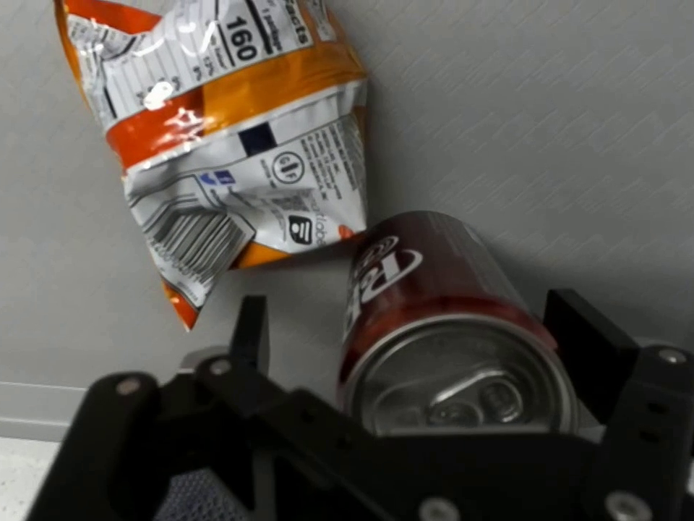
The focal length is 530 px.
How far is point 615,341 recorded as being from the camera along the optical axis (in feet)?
0.435

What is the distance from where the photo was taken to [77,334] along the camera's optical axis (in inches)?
9.56

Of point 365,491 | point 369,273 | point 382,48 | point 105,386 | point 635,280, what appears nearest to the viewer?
point 365,491

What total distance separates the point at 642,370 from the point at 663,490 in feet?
0.135

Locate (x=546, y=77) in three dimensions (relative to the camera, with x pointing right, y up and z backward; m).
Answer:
(0.073, 0.068, -0.200)

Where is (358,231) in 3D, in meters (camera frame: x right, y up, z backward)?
(0.003, 0.009, -0.168)

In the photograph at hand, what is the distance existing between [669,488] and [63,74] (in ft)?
0.761

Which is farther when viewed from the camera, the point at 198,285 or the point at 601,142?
the point at 601,142

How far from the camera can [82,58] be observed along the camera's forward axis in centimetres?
16.0

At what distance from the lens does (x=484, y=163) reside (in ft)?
0.691

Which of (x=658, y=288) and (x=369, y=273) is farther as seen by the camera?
(x=658, y=288)

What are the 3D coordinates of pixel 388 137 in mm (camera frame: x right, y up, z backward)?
(16, 48, -209)

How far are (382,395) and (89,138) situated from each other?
16.7 cm

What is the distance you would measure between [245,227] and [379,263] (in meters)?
0.052

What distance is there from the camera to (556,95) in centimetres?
20.2

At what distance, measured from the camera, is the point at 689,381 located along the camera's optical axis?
4.24 inches

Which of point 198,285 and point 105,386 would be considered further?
point 198,285

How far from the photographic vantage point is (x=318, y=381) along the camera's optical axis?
24.4 cm

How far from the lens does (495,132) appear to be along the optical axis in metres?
0.207

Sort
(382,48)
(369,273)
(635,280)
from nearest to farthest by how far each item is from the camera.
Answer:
(369,273)
(382,48)
(635,280)

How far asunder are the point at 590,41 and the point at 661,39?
0.079ft

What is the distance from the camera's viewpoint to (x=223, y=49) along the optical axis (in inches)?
5.60

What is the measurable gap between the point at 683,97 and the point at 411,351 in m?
0.155
